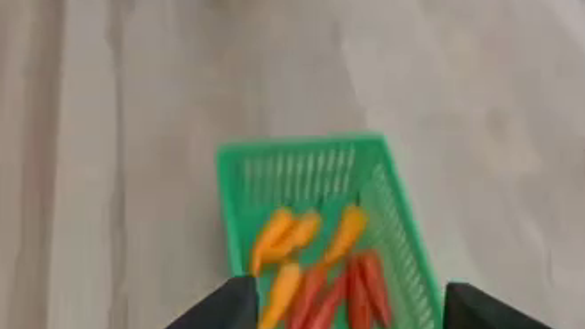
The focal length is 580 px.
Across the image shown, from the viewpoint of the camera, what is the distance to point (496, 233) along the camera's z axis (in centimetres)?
41.5

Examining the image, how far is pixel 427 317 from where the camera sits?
0.326m

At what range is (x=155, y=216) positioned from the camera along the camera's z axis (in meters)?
0.393

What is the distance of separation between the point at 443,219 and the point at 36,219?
28.1 cm

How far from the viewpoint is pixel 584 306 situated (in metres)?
0.385

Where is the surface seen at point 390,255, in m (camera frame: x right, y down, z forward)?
(0.063, 0.058, 0.365)

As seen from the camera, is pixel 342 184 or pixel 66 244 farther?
pixel 342 184

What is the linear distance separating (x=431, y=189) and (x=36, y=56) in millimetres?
328

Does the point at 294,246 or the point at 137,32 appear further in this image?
the point at 137,32

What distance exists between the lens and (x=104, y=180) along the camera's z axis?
0.406 metres

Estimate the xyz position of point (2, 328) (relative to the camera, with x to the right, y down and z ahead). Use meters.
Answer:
(-0.171, 0.097, 0.336)

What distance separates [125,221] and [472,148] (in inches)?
10.69

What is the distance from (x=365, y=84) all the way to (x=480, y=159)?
11.4 centimetres

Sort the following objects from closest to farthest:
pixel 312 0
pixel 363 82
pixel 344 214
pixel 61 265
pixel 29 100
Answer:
pixel 61 265 < pixel 344 214 < pixel 29 100 < pixel 363 82 < pixel 312 0

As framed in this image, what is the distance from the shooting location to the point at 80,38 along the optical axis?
0.487 metres

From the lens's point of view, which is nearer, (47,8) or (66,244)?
(66,244)

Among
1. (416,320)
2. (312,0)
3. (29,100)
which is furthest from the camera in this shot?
(312,0)

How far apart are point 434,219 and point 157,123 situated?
0.219 m

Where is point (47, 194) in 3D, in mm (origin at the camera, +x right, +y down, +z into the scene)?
(-166, 21, 394)

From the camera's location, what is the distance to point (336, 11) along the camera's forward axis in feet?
1.784

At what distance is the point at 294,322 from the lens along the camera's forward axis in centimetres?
34.5

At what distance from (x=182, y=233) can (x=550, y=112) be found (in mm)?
328

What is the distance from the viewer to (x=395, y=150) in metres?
0.451
